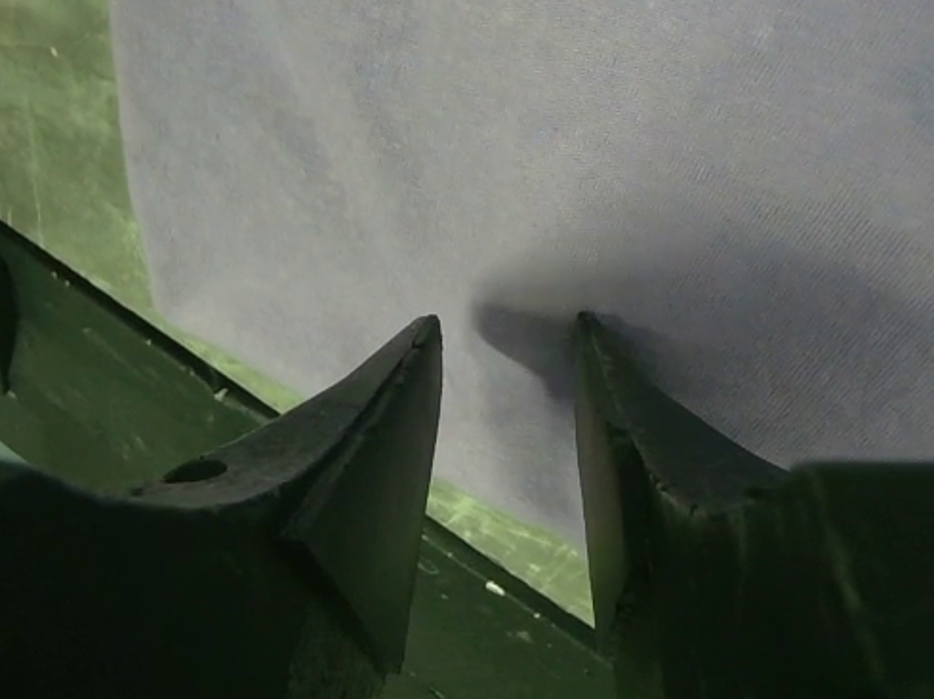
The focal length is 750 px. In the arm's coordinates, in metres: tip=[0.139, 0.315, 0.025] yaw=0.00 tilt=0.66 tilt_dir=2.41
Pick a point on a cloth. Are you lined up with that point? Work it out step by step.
Cloth: at (671, 42)
Where the gripper would land, going straight down: (538, 308)
Error right in the image ≈ 0.025 m
Error up in the image ≈ 0.058 m
Image right, in the arm's axes = (cos(yaw), sin(yaw)) = (cos(0.00), sin(0.00)) = (1.000, 0.000)
Image up, in the arm's axes = (-sin(yaw), cos(yaw)) = (0.000, 1.000)
Move = error right × image right + error up × image up = 0.025 × (1.000, 0.000) + 0.058 × (0.000, 1.000) = (0.025, 0.058) m
Target = tip + move = (0.139, 0.315) + (0.025, 0.058) = (0.164, 0.373) m
Distance to move = √(0.025² + 0.058²) = 0.063 m
Lined up (within 0.02 m)? 0.063 ≥ 0.02, so no
